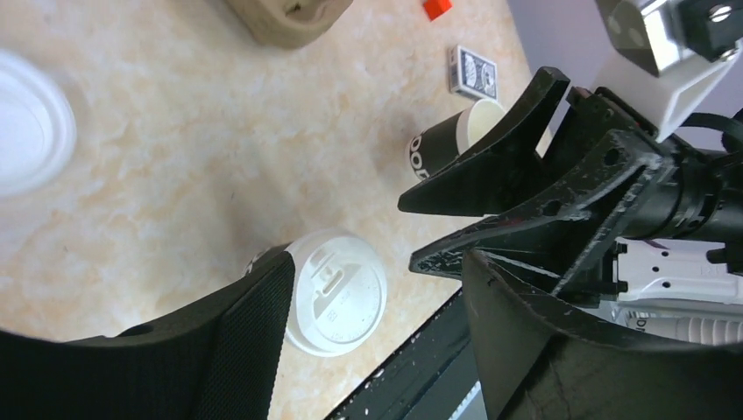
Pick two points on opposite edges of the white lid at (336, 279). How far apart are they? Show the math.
Actual span ≈ 8.4 cm
Opposite edges: (336, 355), (337, 229)
Span in the image = √((337 − 336)² + (355 − 229)²) = 126 px
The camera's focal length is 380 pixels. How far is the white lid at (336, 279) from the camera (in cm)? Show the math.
Depth = focal length × actual span ÷ span in the image = 380 × 8.4 ÷ 126 = 25.3 cm
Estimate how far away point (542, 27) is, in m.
0.69
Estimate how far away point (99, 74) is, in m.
0.28
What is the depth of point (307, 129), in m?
0.39
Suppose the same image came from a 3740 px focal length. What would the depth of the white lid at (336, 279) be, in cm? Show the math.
Depth = focal length × actual span ÷ span in the image = 3740 × 8.4 ÷ 126 = 249.3 cm
